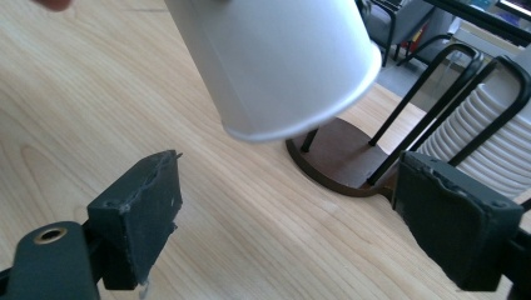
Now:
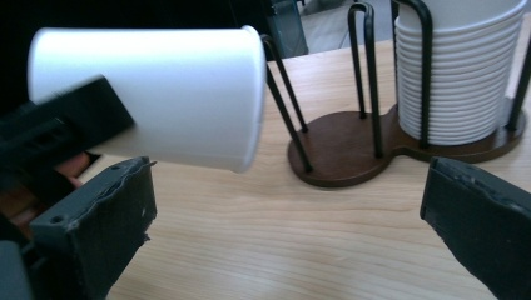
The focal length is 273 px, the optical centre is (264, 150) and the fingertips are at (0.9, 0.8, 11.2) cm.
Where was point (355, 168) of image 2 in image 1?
[344, 177]
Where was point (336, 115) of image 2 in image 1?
[349, 126]
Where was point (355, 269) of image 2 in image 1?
[299, 259]
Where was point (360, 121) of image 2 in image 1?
[367, 145]
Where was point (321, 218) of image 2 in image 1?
[291, 197]
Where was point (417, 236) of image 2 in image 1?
[365, 268]
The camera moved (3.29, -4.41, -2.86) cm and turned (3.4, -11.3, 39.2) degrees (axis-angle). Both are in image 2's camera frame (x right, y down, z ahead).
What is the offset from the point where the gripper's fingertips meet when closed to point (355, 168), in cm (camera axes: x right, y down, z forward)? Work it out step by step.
Match in image 1: (344, 177)
Lens distortion: small
Without the rotation = (344, 177) rotated by (-3.4, 11.3, -39.2) degrees = (407, 115)
Shift in y = 115 - 168 = -53 px
Pixels from centre = 115 - 150 = -35 px
Depth = (focal length * move down - pixels from centre * move ahead) / shift = (273 * (-4.41) - (-35) * (-2.86)) / (-53) = (-1203.93 - 100.1) / (-53) = -1304.03 / (-53) = 24.6 cm
Right of the camera = (x - centre x) * depth / focal length = (355 - 264) * 24.6 / 273 = 8.2 cm
Down from the camera = (y - centre y) * depth / focal length = (168 - 150) * 24.6 / 273 = 1.6 cm
From the fingertips = (right, down, depth) - fingertips = (8.2, 1.6, 24.6) - (0.9, 0.8, 11.2) = (7.3, 0.8, 13.4) cm
Between the fingers? no
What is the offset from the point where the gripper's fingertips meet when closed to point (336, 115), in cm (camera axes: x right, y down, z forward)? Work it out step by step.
Match in image 1: (349, 126)
Lens distortion: small
Without the rotation = (349, 126) rotated by (-3.4, 11.3, -39.2) degrees = (375, 70)
Shift in y = 70 - 115 = -45 px
Pixels from centre = 70 - 150 = -80 px
Depth = (focal length * move down - pixels from centre * move ahead) / shift = (273 * (-4.41) - (-80) * (-2.86)) / (-45) = (-1203.93 - 228.8) / (-45) = -1432.73 / (-45) = 31.8 cm
Right of the camera = (x - centre x) * depth / focal length = (336 - 264) * 31.8 / 273 = 8.4 cm
Down from the camera = (y - centre y) * depth / focal length = (115 - 150) * 31.8 / 273 = -4.1 cm
From the fingertips = (right, down, depth) - fingertips = (8.4, -4.1, 31.8) - (0.9, 0.8, 11.2) = (7.5, -4.9, 20.6) cm
Between the fingers? no
